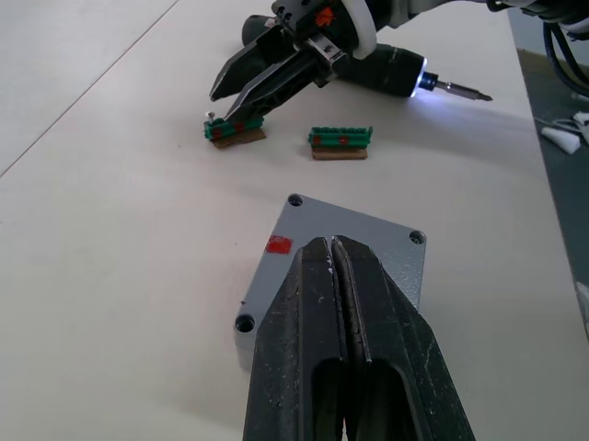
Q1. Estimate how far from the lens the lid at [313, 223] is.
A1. about 17.2 cm

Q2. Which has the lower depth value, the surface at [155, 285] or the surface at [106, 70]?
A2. the surface at [155, 285]

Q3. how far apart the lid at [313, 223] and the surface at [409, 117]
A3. about 18.0 cm

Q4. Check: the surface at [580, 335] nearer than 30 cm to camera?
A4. yes

